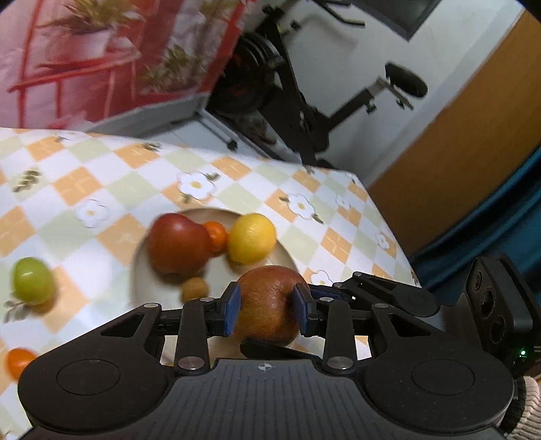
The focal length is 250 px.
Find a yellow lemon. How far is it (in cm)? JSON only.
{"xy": [252, 239], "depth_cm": 27.4}
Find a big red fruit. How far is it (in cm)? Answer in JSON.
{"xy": [178, 247], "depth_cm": 22.1}
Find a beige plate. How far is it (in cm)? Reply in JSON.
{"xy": [142, 267], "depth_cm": 23.1}
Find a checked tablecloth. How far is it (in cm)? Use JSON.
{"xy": [101, 190], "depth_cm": 27.2}
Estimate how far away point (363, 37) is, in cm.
95.2
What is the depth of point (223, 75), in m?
1.135
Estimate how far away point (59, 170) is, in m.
0.251
